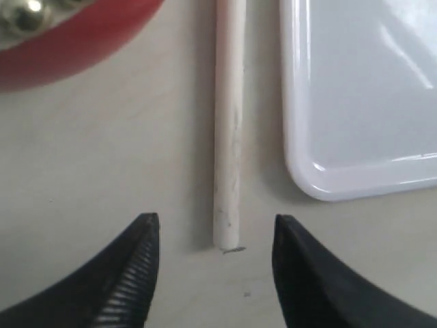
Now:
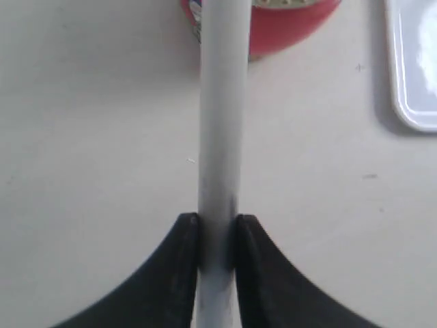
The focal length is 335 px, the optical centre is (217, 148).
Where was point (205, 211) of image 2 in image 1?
moved
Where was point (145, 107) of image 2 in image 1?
out of view
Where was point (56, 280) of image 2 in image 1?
out of view
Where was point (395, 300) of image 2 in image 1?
out of view
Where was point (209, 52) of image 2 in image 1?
moved
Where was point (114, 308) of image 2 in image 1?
on the gripper
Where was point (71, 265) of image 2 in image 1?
out of view
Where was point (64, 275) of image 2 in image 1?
out of view
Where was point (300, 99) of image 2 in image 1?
[95, 139]
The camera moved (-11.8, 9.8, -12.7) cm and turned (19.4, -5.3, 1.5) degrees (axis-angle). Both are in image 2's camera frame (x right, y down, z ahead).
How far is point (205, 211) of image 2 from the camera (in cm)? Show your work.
In image 1: it moved, so can't triangulate
Depth ≈ 11.5 cm
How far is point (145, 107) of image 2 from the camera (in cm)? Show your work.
In image 1: out of view, so can't triangulate
Depth ≈ 28.4 cm
